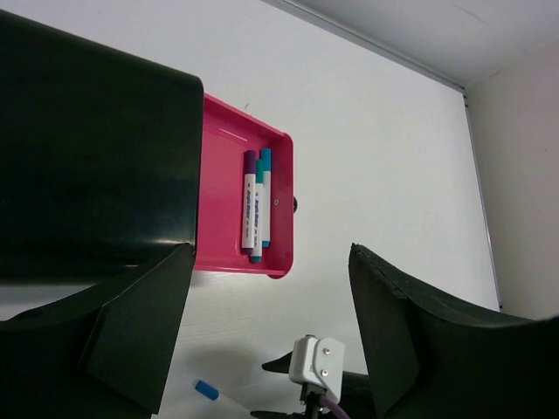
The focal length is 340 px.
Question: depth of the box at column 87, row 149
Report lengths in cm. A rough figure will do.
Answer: 24 cm

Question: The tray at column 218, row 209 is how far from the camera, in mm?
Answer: 365 mm

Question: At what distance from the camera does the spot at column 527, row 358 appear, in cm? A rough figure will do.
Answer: 5 cm

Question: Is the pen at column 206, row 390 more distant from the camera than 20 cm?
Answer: yep

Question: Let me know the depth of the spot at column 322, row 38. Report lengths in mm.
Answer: 699 mm

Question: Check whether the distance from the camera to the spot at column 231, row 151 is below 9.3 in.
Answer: nope

